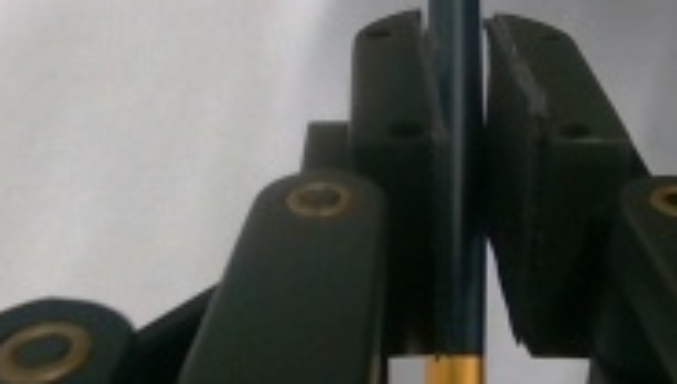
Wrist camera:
- How far does the camera sit from point (506,170)? Round it. Reply in plain English.
- 0.09 m, roughly.
- Of point (93,23) and point (634,246), which lies nearer to the camera? Reply in plain English.
- Point (634,246) is nearer the lens.
- Is the distance from the camera to point (653,378) greater than the distance to point (236,159)?
- No.
- Please determine how far apart point (675,349) and point (503,349) are. Round it. Reply in plain English.
- Around 0.10 m, point to point.
- Not the pixel distance, the real one: how far is point (506,170) from point (93,23)? Round it. Reply in plain English.
- I get 0.09 m.
- Is the camera closer to point (675,349) than to point (503,349)?
- Yes.
- Using depth, how far is point (634,246) from point (236,159)? Round it. Reply in plain English.
- Best guess: 0.09 m.
